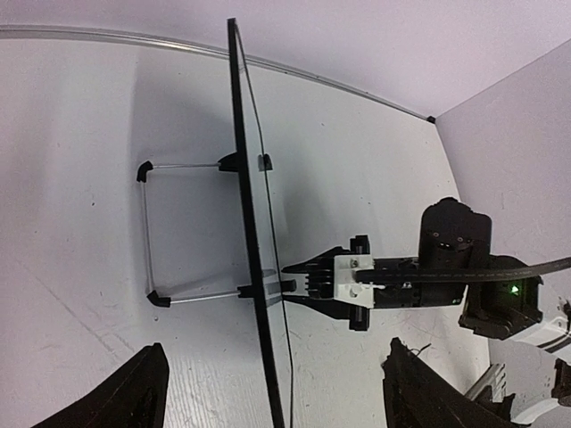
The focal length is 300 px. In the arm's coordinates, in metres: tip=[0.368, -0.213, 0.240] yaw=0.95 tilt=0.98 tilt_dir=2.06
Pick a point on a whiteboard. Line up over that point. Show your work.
Whiteboard: at (90, 109)
Going straight down, the gripper lands at: (154, 334)
Error right in the picture ≈ -0.120 m
Error up in the picture ≈ 0.246 m
Picture right, in the arm's axes = (cos(yaw), sin(yaw)) = (cos(0.95), sin(0.95)) = (0.582, 0.813)
Picture up, in the arm's axes = (-sin(yaw), cos(yaw)) = (-0.813, 0.582)
Move = error right · picture right + error up · picture up = -0.120 · (0.582, 0.813) + 0.246 · (-0.813, 0.582) = (-0.270, 0.046) m
New position = tip + move = (0.368, -0.213) + (-0.270, 0.046) = (0.098, -0.167) m
Distance to move = √((-0.270)² + 0.046²) = 0.274 m
Lined up to begin with (within 0.02 m)? 0.274 ≥ 0.02, so no
